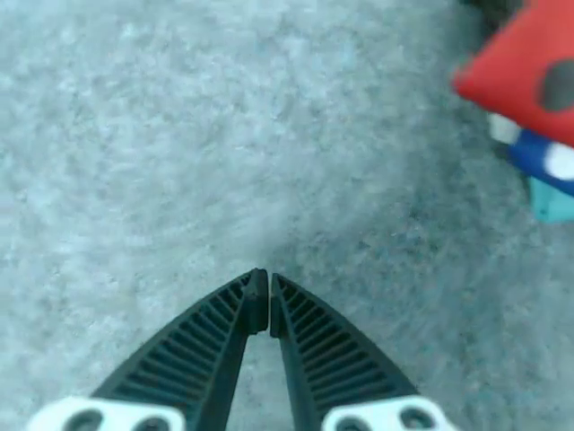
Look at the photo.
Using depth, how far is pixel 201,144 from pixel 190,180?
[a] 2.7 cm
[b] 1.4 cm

b

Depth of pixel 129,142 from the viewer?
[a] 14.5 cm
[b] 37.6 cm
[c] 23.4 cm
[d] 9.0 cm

a

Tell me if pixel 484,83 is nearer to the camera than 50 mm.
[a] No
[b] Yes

a

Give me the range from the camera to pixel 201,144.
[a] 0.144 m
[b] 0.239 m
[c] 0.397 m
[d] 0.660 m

a

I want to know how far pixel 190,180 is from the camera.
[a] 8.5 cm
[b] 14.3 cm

b

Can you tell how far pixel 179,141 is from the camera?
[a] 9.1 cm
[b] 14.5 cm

b

